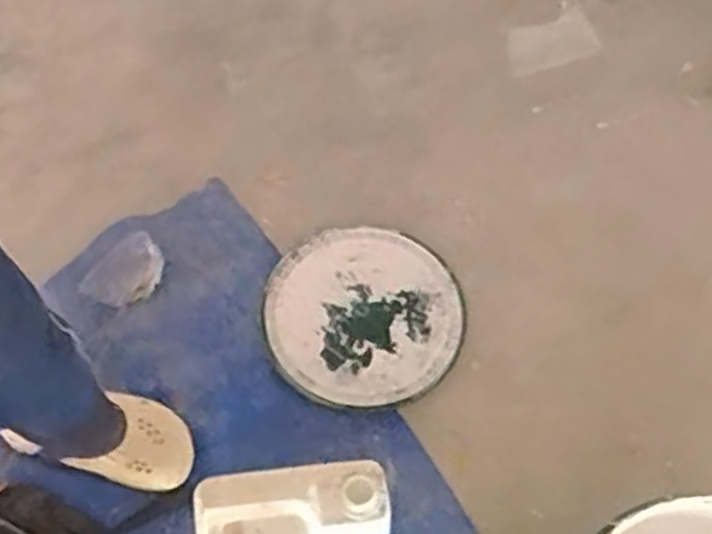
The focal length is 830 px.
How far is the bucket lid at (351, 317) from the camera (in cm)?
121.7
